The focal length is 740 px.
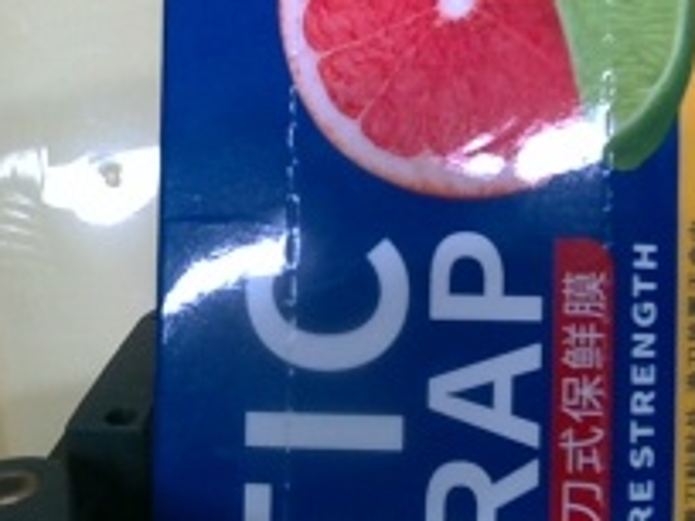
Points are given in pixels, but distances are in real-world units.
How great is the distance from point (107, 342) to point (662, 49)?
0.31 metres

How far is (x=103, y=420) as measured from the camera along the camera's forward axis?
0.07 meters

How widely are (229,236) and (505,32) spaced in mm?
33

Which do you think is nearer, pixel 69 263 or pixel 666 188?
pixel 666 188

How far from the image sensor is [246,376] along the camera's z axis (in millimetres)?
71

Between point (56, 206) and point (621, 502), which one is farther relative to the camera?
point (56, 206)

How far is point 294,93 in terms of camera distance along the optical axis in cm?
7.3

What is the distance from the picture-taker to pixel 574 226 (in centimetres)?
7.2

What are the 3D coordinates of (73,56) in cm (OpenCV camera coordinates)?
(-12.7, -9.4, 34.4)

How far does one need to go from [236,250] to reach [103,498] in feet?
0.10

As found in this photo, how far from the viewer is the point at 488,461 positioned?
0.07 metres

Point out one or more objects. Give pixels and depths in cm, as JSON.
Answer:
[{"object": "box", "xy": [434, 318], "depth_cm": 7.2}]

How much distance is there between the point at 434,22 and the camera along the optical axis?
0.240ft

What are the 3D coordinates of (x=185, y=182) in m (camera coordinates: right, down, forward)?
(-0.016, -0.008, 0.072)

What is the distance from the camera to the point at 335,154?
0.238 ft

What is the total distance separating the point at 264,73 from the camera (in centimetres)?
7.3

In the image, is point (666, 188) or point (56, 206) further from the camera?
point (56, 206)

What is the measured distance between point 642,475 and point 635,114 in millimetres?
35
